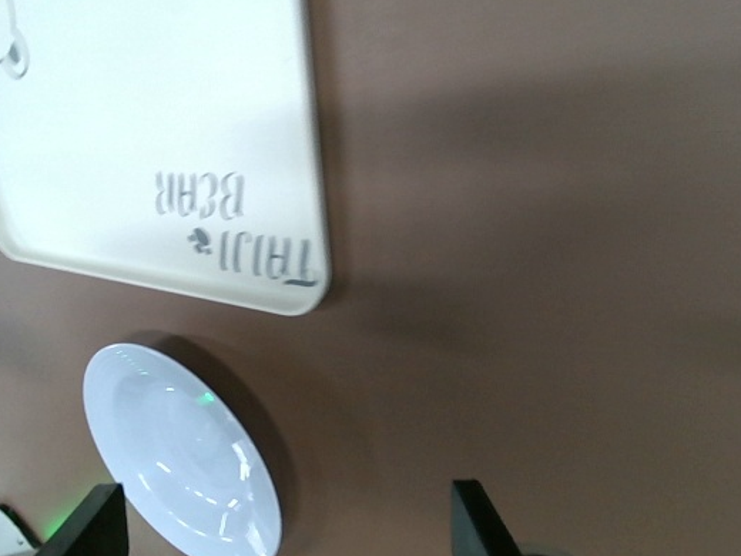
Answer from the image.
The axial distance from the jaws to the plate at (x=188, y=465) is 12.1 inches.
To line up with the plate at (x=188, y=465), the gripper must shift left.
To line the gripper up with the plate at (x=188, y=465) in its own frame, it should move 4.2 inches left and 5.2 inches down.
